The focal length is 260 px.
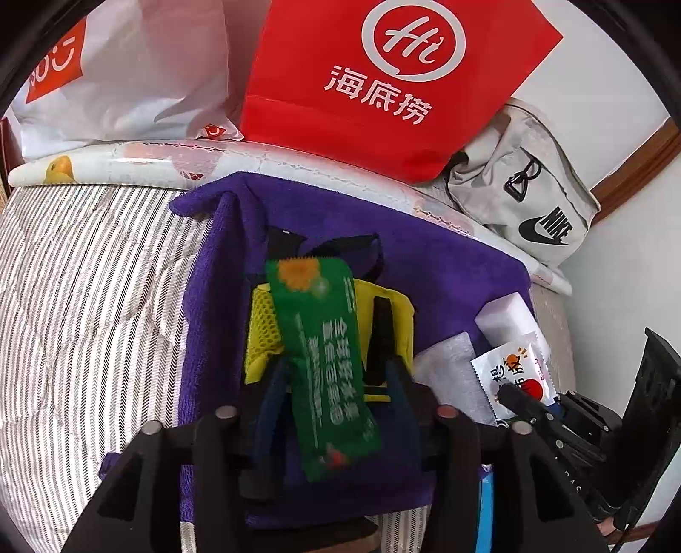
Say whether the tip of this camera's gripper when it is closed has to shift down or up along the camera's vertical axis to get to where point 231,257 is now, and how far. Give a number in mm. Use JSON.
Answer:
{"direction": "up", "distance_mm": 58}

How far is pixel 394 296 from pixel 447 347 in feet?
0.247

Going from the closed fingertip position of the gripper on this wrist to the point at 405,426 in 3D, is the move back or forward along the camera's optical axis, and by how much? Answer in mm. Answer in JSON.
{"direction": "back", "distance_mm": 51}

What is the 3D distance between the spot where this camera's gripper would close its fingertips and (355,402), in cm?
2.4

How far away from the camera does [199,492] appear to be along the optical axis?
4.3 cm

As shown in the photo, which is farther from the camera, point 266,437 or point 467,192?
point 467,192

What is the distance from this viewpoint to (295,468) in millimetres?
124

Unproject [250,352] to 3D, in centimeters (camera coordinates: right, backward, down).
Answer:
(-4.2, -12.1, 2.7)

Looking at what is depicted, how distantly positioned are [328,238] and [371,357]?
0.096m

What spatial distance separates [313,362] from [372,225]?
121mm

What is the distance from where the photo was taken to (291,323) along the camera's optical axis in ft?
0.400

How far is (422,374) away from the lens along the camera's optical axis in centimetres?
17.8

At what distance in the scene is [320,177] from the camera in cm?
18.2

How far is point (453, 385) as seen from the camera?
18.7 cm

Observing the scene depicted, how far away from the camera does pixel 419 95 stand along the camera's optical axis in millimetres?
173

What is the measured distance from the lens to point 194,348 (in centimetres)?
10.9

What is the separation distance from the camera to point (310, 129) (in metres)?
0.211

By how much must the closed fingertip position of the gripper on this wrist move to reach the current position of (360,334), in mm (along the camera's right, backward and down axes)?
(14, -22, -12)

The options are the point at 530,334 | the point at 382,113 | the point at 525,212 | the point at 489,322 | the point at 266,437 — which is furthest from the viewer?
the point at 525,212

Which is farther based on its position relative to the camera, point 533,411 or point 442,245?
point 442,245

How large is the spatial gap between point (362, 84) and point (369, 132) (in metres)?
0.053

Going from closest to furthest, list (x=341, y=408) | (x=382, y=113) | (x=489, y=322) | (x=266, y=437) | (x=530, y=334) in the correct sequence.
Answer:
(x=266, y=437) < (x=341, y=408) < (x=530, y=334) < (x=382, y=113) < (x=489, y=322)

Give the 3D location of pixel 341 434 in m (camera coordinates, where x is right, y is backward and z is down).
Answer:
(0.003, -0.124, 0.073)

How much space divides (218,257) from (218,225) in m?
0.020

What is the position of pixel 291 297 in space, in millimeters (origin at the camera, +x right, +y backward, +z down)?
(-21, -124, 1)

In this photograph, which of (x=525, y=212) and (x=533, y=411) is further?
(x=525, y=212)

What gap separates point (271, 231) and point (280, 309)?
80 millimetres
